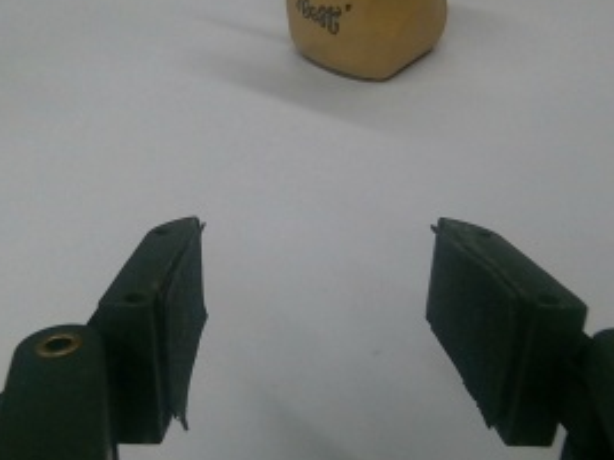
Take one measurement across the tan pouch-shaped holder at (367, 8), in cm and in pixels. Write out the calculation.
True size ≈ 7.9 cm
Opposite edges: (289, 21), (445, 21)
Apparent size = 445 - 289 = 156 px
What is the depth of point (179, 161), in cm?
23.8
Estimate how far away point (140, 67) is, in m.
0.31
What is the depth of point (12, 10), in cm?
40.7
